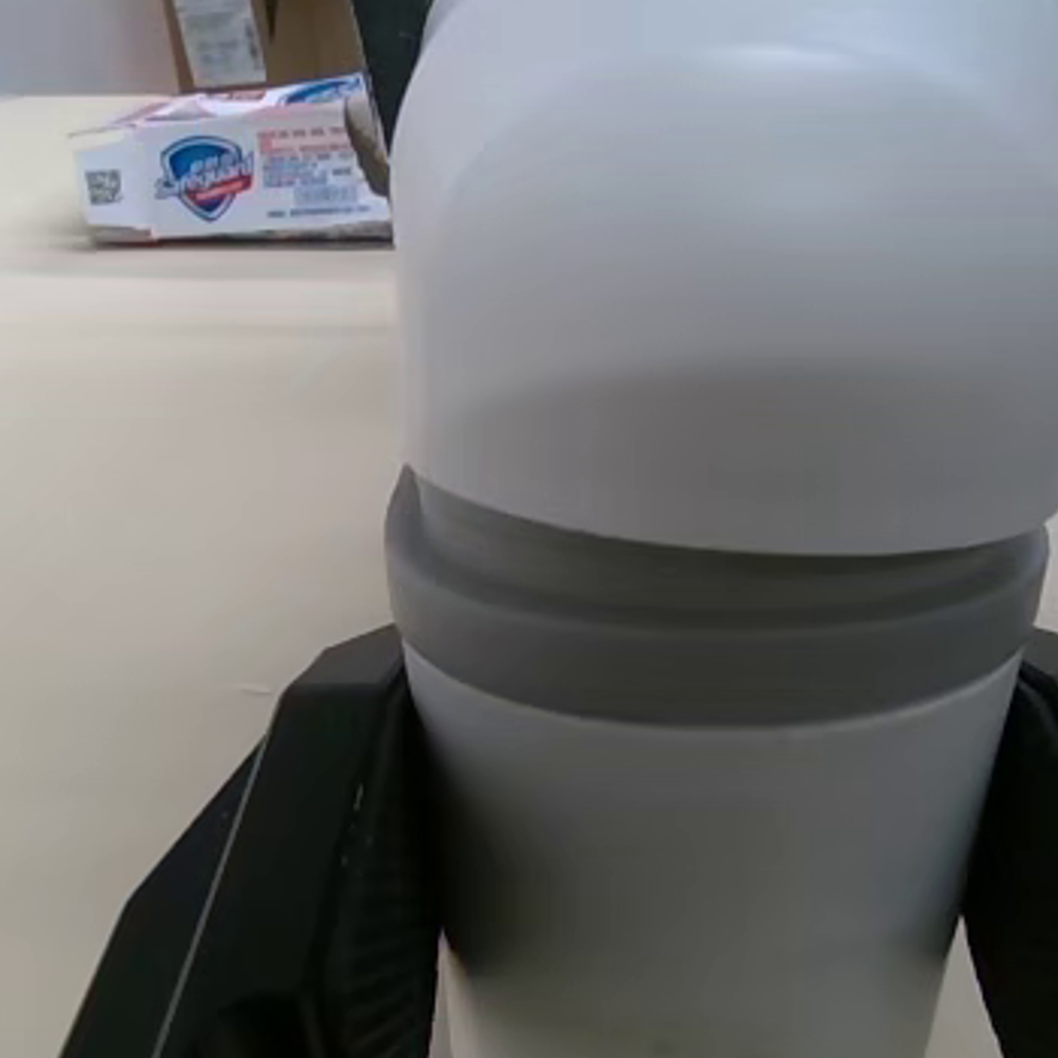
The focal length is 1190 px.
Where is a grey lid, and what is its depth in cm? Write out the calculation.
Location: (551, 618)
Opposite edges: (390, 584), (1019, 644)
Size in the image = √((1019 - 390)² + (644 - 584)²) = 632 px
Real size ≈ 3.8 cm
Distance from the camera = focal length × real size / size in the image = 1190 × 3.8 / 632 = 7.2 cm
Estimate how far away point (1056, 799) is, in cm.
7.3
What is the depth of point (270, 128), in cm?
36.4
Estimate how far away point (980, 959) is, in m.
0.086
